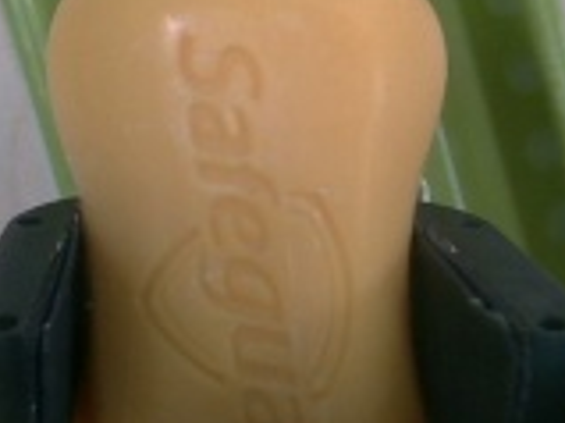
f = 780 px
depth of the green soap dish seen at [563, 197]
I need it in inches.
5.8 inches.
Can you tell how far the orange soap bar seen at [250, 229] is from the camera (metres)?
Its depth is about 0.078 metres.
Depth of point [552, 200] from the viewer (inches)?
Approximately 5.9 inches.
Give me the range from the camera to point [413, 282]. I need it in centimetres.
It's roughly 9.1 centimetres from the lens.
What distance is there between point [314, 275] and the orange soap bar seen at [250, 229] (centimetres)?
My estimate is 0.8 centimetres.
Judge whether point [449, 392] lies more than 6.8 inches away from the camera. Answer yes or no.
no
